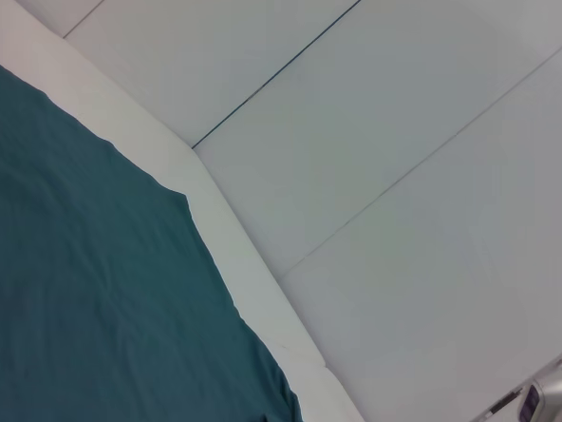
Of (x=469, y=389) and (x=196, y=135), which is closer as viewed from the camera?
(x=469, y=389)

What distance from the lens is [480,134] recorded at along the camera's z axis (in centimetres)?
96.7

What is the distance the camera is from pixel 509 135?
94.4 cm

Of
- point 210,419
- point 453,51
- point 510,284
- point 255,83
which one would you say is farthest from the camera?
point 255,83

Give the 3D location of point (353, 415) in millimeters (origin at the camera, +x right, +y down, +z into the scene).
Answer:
(105, 297, 845)

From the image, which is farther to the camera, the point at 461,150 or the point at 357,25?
the point at 357,25

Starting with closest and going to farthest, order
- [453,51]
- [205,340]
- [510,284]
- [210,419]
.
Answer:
1. [210,419]
2. [205,340]
3. [510,284]
4. [453,51]

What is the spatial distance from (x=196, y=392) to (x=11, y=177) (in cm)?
22.8

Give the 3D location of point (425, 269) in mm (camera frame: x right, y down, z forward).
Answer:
(231, 93, 931)

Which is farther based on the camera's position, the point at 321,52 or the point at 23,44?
the point at 321,52

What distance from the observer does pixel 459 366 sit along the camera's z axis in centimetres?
85.3

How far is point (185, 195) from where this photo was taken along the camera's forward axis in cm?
91.0

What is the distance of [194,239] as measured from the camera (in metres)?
0.756

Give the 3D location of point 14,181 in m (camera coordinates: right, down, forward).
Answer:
(-0.212, -0.024, 0.460)

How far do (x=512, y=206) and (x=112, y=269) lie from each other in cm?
64.7

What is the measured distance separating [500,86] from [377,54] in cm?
23.7

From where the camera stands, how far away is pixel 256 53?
3.754 ft

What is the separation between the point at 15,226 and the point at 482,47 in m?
0.848

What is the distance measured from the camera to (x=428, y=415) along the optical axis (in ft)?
2.775

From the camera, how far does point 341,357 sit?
93.7 centimetres

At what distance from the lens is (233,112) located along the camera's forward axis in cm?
122.0

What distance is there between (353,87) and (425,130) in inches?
6.84

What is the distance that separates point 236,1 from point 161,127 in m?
0.271
